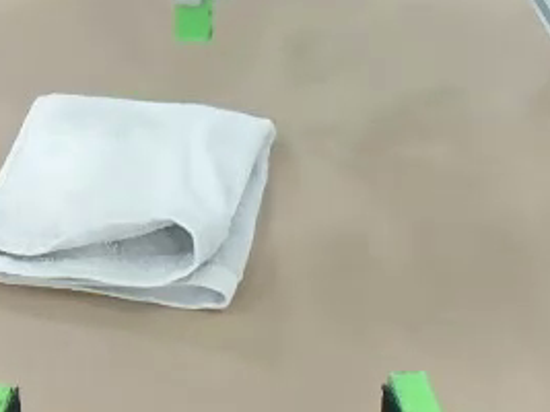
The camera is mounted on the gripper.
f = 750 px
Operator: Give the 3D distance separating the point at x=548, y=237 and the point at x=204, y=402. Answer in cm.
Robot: 26 cm.
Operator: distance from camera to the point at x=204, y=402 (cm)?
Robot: 40 cm.
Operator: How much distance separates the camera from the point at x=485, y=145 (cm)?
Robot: 56 cm.
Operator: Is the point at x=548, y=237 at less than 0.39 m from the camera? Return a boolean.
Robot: False
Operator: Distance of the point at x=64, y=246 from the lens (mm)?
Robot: 471 mm.
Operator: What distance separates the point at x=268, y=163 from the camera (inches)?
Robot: 21 in.
